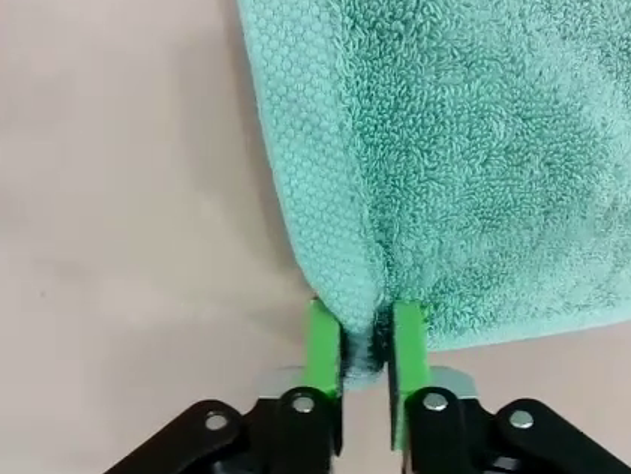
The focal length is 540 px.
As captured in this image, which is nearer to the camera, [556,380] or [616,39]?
[616,39]

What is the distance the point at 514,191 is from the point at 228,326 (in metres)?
0.09

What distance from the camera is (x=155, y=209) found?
0.14 m

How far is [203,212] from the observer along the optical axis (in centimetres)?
13.9

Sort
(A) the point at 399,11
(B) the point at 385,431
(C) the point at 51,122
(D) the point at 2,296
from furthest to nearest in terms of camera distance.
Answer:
1. (B) the point at 385,431
2. (D) the point at 2,296
3. (C) the point at 51,122
4. (A) the point at 399,11

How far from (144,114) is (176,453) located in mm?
79

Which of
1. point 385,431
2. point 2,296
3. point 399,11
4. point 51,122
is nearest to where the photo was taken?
point 399,11

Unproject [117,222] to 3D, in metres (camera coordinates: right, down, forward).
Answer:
(-0.053, -0.003, 0.140)

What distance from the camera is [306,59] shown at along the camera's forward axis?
0.11 meters

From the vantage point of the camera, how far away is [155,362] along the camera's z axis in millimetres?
164

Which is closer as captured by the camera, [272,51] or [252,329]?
[272,51]

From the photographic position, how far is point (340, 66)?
111 mm

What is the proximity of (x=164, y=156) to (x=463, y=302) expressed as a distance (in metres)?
0.09

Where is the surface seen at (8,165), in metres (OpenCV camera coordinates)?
(-0.084, -0.018, 0.132)

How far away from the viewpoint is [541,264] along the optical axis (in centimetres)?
13.9

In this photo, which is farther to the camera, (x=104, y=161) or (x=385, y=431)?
(x=385, y=431)

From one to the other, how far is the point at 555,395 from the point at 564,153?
96 mm

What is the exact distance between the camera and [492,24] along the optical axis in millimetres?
109

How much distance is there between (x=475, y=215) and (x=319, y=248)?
39 millimetres

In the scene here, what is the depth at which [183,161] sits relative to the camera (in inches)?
5.22

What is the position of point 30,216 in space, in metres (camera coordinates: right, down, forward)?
(-0.081, -0.005, 0.139)

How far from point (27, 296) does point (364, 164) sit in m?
0.11

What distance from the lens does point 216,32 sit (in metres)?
0.12
